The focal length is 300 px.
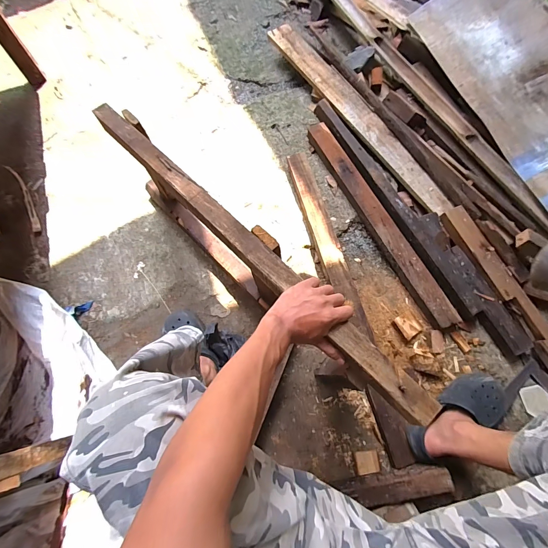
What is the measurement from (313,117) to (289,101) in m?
0.122

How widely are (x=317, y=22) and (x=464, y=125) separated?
0.759 metres

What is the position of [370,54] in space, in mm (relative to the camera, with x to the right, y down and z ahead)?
(344, -778, 1065)

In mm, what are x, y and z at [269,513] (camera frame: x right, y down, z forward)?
(-5, 271, 338)

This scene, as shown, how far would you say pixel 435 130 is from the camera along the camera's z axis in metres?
0.978

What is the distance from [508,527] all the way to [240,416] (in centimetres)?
39.2

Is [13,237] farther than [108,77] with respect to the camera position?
No

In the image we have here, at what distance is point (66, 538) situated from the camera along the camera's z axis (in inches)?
26.56

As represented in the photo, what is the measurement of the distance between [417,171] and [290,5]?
3.081 feet

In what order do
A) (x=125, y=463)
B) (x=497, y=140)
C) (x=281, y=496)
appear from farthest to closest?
(x=497, y=140) → (x=281, y=496) → (x=125, y=463)

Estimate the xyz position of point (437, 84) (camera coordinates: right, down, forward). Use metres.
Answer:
(0.550, -0.636, 1.006)

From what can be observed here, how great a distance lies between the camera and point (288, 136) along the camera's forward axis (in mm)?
1041

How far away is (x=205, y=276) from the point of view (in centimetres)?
88.4

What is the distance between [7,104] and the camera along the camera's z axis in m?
1.079

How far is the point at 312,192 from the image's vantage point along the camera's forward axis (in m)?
0.913

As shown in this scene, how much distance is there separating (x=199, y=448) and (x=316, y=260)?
72.0 centimetres

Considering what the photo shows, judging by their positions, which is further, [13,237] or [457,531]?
[13,237]

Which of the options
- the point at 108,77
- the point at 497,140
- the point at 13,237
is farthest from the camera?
the point at 108,77

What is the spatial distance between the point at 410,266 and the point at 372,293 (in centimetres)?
12.9

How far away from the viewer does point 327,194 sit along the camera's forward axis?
3.172ft

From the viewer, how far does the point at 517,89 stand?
88.9cm

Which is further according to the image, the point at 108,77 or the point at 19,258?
the point at 108,77

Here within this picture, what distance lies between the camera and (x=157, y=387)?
0.993 ft
